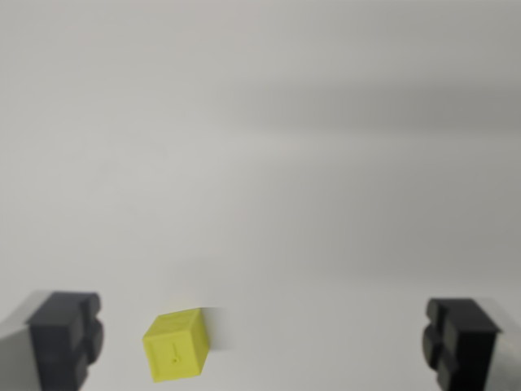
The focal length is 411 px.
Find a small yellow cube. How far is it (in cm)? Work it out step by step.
Position in the image: (177, 345)
Endpoints: (145, 352), (209, 339)
Size in the image = √((209 − 145)² + (352 − 339)²) = 65 px
Physical size ≈ 7.6 cm
Depth = focal length × physical size / size in the image = 411 × 7.6 / 65 = 48.1 cm
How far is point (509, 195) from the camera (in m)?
0.463
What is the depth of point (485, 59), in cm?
43.9
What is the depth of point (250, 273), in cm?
48.5
